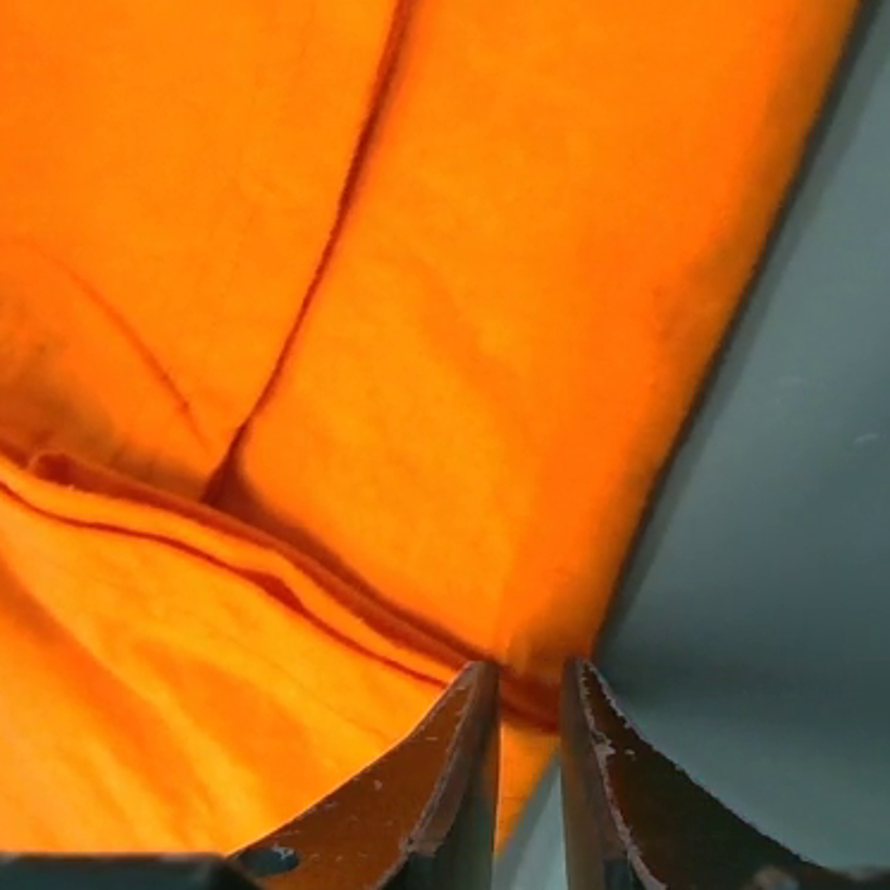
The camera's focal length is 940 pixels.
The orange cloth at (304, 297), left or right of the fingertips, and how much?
36 millimetres to the left

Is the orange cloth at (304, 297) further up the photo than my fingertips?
yes

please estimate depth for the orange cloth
152 millimetres

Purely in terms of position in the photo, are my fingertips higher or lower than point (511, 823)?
higher

